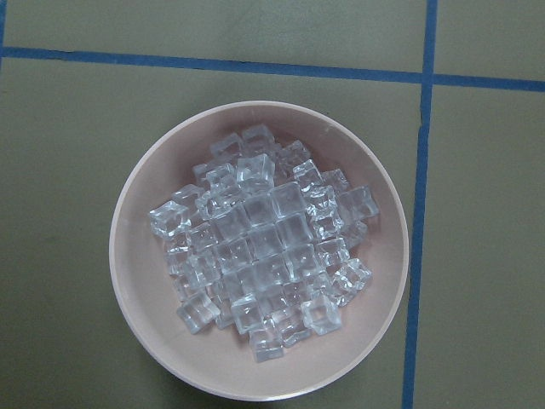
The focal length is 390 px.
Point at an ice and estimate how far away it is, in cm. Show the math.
Position in the image: (320, 311)
Opposite edges: (314, 298), (327, 332)
Apparent size = √((327 − 314)² + (332 − 298)²) = 36 px
Real size ≈ 2.9 cm
Distance = focal length × real size / apparent size = 390 × 2.9 / 36 = 31.4 cm
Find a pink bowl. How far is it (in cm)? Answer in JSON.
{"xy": [213, 360], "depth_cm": 29.9}
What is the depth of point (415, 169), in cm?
36.2
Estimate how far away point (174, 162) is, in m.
0.300
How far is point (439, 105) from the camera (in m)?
0.363
